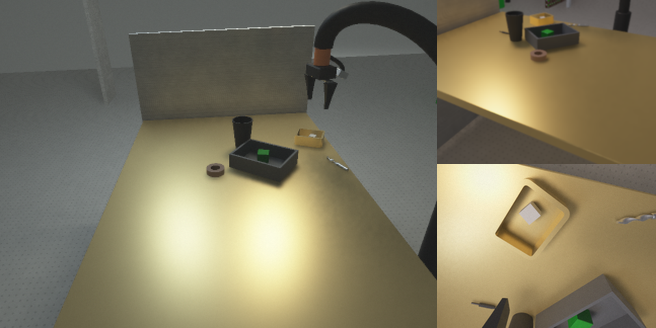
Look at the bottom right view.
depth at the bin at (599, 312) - 35.4 cm.
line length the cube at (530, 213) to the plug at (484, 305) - 24.7 cm.
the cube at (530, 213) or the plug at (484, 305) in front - The cube.
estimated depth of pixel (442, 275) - 31.4 cm.
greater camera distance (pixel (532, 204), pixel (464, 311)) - Pixel (464, 311).
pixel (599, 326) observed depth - 37.7 cm.
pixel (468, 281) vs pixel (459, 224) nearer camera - Pixel (459, 224).
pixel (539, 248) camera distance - 24.0 cm.
